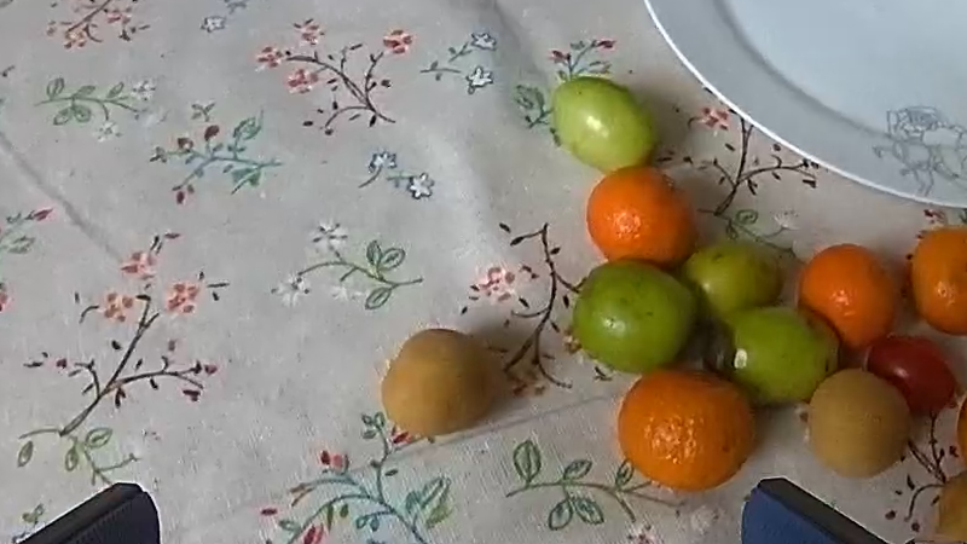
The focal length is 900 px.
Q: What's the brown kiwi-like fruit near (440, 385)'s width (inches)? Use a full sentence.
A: From the image, the width of the brown kiwi-like fruit near (440, 385) is estimated at 1.1 in.
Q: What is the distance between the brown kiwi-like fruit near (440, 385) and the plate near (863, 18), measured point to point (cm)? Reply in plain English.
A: Straight-line distance, the brown kiwi-like fruit near (440, 385) to the plate near (863, 18): 23.4 cm.
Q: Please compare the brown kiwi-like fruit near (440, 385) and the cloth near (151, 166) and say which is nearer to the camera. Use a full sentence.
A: The brown kiwi-like fruit near (440, 385) and the cloth near (151, 166) differ in depth, and the closer of them is the brown kiwi-like fruit.
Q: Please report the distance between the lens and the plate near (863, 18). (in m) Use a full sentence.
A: In this image, the depth of the plate near (863, 18) is roughly 0.323 m.
